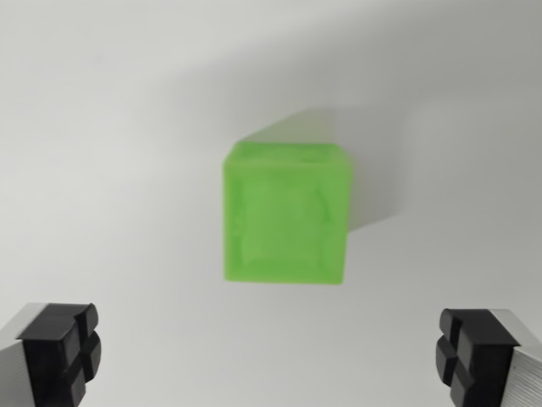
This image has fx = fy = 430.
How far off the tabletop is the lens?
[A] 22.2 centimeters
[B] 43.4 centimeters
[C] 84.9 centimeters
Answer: A
